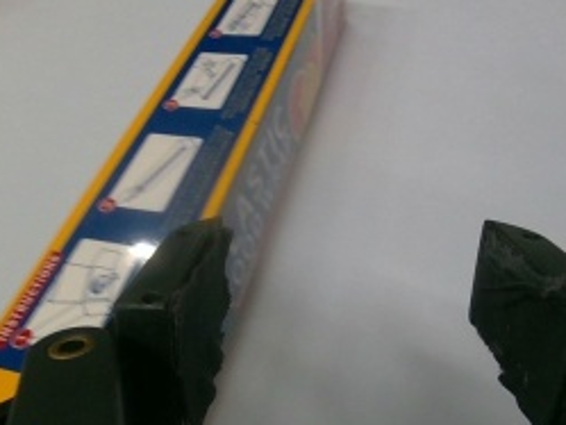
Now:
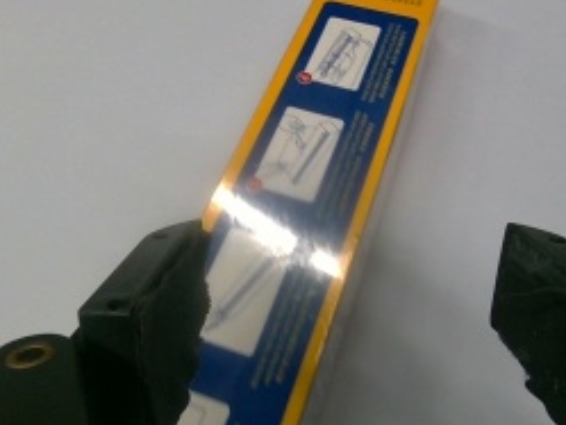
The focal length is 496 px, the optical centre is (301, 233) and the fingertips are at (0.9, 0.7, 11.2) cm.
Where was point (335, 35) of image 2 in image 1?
[242, 3]
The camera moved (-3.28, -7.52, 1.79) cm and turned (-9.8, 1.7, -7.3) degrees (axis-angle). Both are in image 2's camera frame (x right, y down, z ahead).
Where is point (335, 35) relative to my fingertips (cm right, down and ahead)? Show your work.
In image 1: (242, 3)
Lens distortion: small
Corrected for the turn = (242, 3) rotated by (9.8, -1.7, 7.3) degrees = (259, -119)
Shift in y = -119 - 35 = -154 px
Pixels from centre = -119 - 233 = -352 px
Depth = (focal length × move down - pixels from centre × move ahead) / shift = (496 × (-7.52) - (-352) × 1.79) / (-154) = (-3729.92 - (-630.08)) / (-154) = -3099.84 / (-154) = 20.1 cm
Right of the camera = (x - centre x) × depth / focal length = (335 - 301) × 20.1 / 496 = 1.4 cm
Down from the camera = (y - centre y) × depth / focal length = (35 - 233) × 20.1 / 496 = -8.0 cm
From the fingertips = (right, down, depth) - fingertips = (1.4, -8.0, 20.1) - (0.9, 0.7, 11.2) = (0.5, -8.7, 8.9) cm
Would the fingertips close on that exact spot? no
